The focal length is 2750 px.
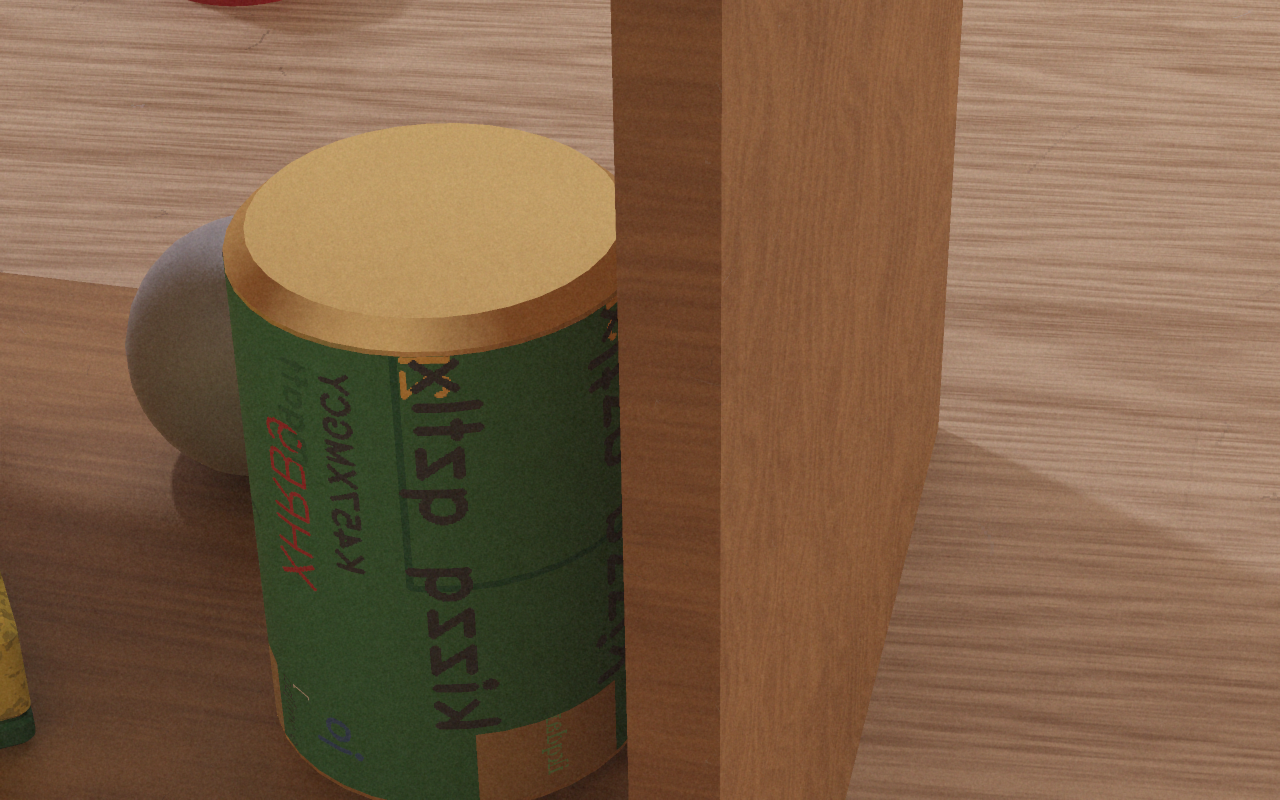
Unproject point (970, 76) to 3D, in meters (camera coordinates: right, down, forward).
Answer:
(0.093, -0.091, 0.776)

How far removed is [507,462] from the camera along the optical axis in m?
0.465

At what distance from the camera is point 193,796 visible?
51.8 centimetres

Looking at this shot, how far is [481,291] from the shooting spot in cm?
45.7

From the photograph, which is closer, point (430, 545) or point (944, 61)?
point (430, 545)

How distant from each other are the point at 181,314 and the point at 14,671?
0.287 feet

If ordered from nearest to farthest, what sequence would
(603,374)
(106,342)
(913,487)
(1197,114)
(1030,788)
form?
(603,374) → (1030,788) → (913,487) → (106,342) → (1197,114)

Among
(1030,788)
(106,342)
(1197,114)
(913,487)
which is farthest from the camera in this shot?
(1197,114)

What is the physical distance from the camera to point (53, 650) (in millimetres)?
554

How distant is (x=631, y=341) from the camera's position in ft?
1.100

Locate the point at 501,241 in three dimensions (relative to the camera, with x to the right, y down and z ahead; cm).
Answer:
(-2.4, -2.7, 47.0)

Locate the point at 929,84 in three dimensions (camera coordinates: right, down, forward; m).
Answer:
(0.056, -0.061, 0.528)

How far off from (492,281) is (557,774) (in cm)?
10.3

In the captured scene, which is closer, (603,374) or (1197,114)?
(603,374)

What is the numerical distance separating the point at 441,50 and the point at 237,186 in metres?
0.091

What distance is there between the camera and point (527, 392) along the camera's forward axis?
1.505 feet

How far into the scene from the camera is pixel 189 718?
0.536 meters

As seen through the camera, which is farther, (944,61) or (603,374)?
(944,61)

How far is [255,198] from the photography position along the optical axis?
1.585 ft

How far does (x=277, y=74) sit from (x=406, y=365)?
34.9 cm

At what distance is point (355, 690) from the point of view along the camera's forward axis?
49.6 centimetres

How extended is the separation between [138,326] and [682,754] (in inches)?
9.52

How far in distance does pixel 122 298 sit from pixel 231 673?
14.6cm
